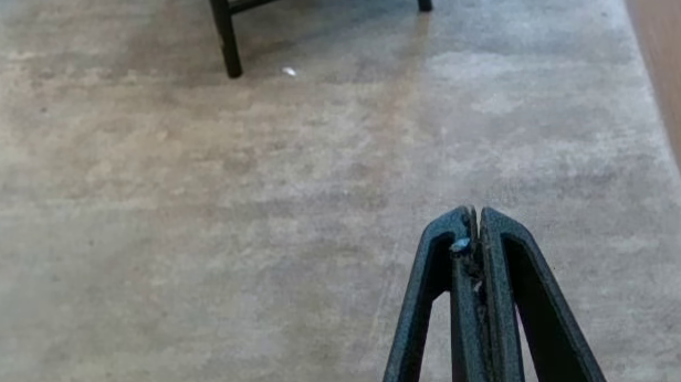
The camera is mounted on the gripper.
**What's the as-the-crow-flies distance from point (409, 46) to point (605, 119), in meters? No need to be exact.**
0.4m

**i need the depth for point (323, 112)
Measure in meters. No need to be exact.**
1.3m

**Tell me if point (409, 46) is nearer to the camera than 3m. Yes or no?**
yes

